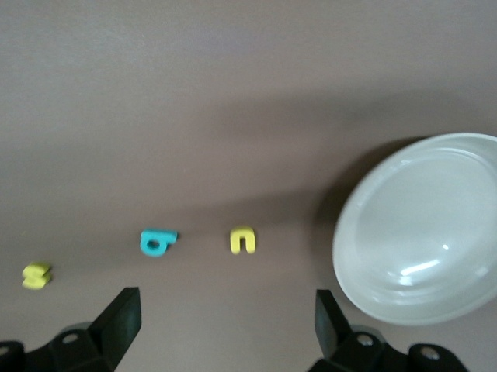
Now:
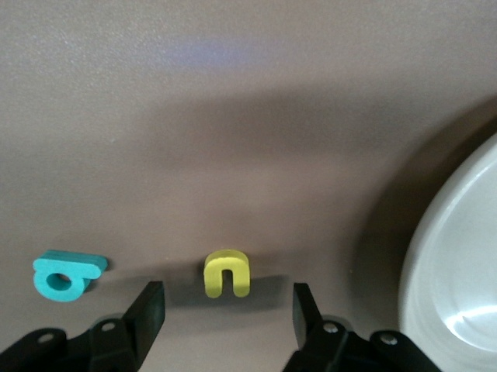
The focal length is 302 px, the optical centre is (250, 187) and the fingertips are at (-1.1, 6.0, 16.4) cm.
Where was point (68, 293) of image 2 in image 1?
[158, 251]
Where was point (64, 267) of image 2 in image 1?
[156, 236]
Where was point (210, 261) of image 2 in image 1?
[233, 233]
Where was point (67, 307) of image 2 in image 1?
[154, 259]
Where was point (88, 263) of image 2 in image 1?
[169, 234]
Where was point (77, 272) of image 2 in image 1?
[163, 239]
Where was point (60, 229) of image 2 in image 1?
[154, 216]
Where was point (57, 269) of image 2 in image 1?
[152, 237]
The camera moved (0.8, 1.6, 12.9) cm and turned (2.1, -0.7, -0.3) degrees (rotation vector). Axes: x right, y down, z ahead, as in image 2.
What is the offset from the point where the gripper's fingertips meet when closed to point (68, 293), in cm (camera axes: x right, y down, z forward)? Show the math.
Same point in image 1: (158, 251)
Lens distortion: small
Without the rotation = (158, 251) rotated by (-2.1, 0.7, 0.3) degrees = (161, 262)
Parallax in x = 161 - 68 = 93 px
Pixels from centre = 161 - 250 = -89 px
Depth = (focal length · move right - pixels from centre · move ahead) / parallax = (302 · 0.8 - (-89) · 12.9) / 93 = (241.6 - (-1148.1)) / 93 = 1389.7 / 93 = 14.9 cm
Right of the camera = (x - centre x) · depth / focal length = (68 - 250) · 14.9 / 302 = -9.0 cm
Down from the camera = (y - centre y) · depth / focal length = (293 - 187) · 14.9 / 302 = 5.2 cm
From the fingertips = (right, down, depth) - fingertips = (-9.0, 5.2, 14.9) - (-1.1, 6.0, 16.4) = (-7.9, -0.8, -1.5) cm
Between the fingers? no
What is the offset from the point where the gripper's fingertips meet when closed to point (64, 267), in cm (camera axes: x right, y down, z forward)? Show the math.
Same point in image 1: (156, 236)
Lens distortion: small
Without the rotation = (156, 236) rotated by (-2.1, 0.7, 0.3) degrees = (159, 247)
Parallax in x = 159 - 64 = 95 px
Pixels from centre = 159 - 250 = -91 px
Depth = (focal length · move right - pixels from centre · move ahead) / parallax = (302 · 0.8 - (-91) · 12.9) / 95 = (241.6 - (-1173.9)) / 95 = 1415.5 / 95 = 14.9 cm
Right of the camera = (x - centre x) · depth / focal length = (64 - 250) · 14.9 / 302 = -9.2 cm
Down from the camera = (y - centre y) · depth / focal length = (267 - 187) · 14.9 / 302 = 3.9 cm
From the fingertips = (right, down, depth) - fingertips = (-9.2, 3.9, 14.9) - (-1.1, 6.0, 16.4) = (-8.1, -2.1, -1.5) cm
Between the fingers? no
